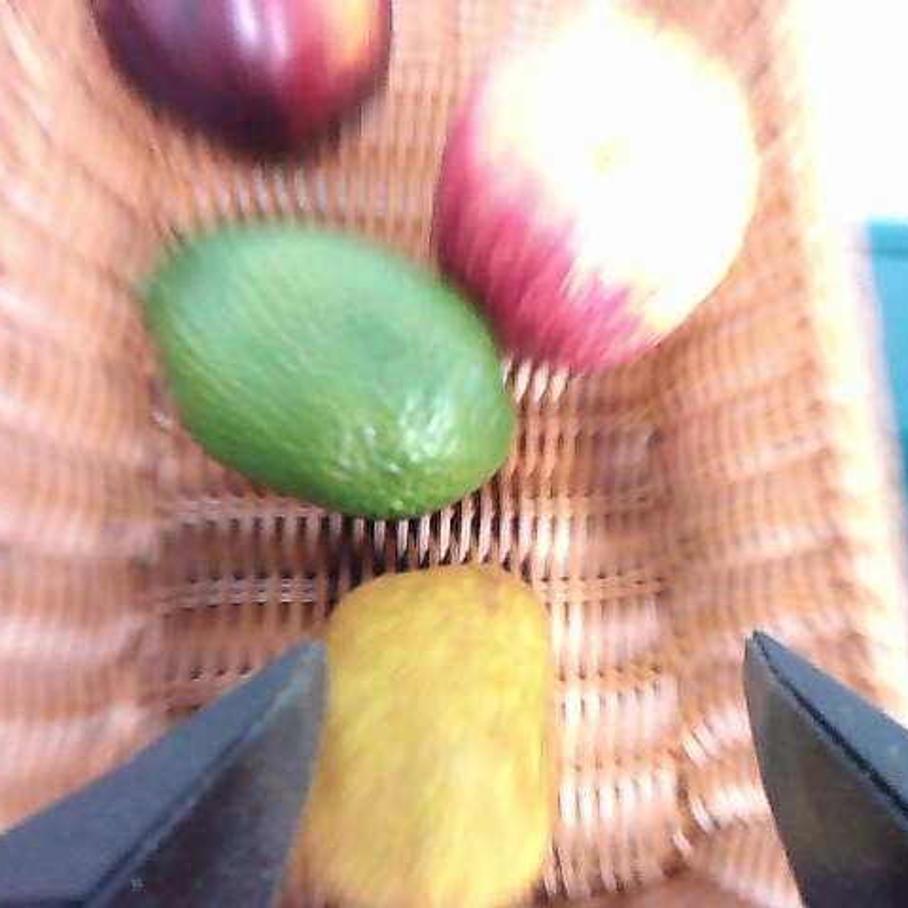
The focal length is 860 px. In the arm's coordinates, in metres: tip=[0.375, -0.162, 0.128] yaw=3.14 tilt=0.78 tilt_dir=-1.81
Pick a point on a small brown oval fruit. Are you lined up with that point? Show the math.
Small brown oval fruit: at (430, 729)
Spot straight below the gripper: (486, 703)
Gap right in the picture ≈ -0.011 m
Gap up in the picture ≈ -0.005 m
Picture right, in the arm's axes = (cos(yaw), sin(yaw)) = (cos(3.14), sin(3.14)) = (-1.000, 0.002)
Picture up, in the arm's axes = (-sin(yaw), cos(yaw)) = (-0.002, -1.000)
Move = gap right · picture right + gap up · picture up = -0.011 · (-1.000, 0.002) + (-0.005) · (-0.002, -1.000) = (0.011, 0.005) m
Target = tip + move = (0.375, -0.162) + (0.011, 0.005) = (0.386, -0.157) m
Length of the move = √(0.011² + 0.005²) = 0.012 m
Lined up (within 0.02 m)? 0.012 < 0.02, so yes
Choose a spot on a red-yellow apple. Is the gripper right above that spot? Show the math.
Red-yellow apple: at (602, 182)
Spot straight below the gripper: (486, 703)
Gap right in the picture ≈ 0.017 m
Gap up in the picture ≈ 0.101 m
Picture right, in the arm's axes = (cos(yaw), sin(yaw)) = (cos(3.14), sin(3.14)) = (-1.000, 0.002)
Picture up, in the arm's axes = (-sin(yaw), cos(yaw)) = (-0.002, -1.000)
Move = gap right · picture right + gap up · picture up = 0.017 · (-1.000, 0.002) + 0.101 · (-0.002, -1.000) = (-0.017, -0.101) m
Target = tip + move = (0.375, -0.162) + (-0.017, -0.101) = (0.358, -0.263) m
Length of the move = √((-0.017)² + (-0.101)²) = 0.102 m
Lined up (within 0.02 m)? 0.102 ≥ 0.02, so no
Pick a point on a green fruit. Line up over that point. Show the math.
Green fruit: at (328, 369)
Spot straight below the gripper: (486, 703)
Gap right in the picture ≈ -0.036 m
Gap up in the picture ≈ 0.065 m
Picture right, in the arm's axes = (cos(yaw), sin(yaw)) = (cos(3.14), sin(3.14)) = (-1.000, 0.002)
Picture up, in the arm's axes = (-sin(yaw), cos(yaw)) = (-0.002, -1.000)
Move = gap right · picture right + gap up · picture up = -0.036 · (-1.000, 0.002) + 0.065 · (-0.002, -1.000) = (0.036, -0.065) m
Target = tip + move = (0.375, -0.162) + (0.036, -0.065) = (0.411, -0.227) m
Length of the move = √(0.036² + (-0.065)²) = 0.074 m
Lined up before the move (within 0.02 m)? 0.074 ≥ 0.02, so no
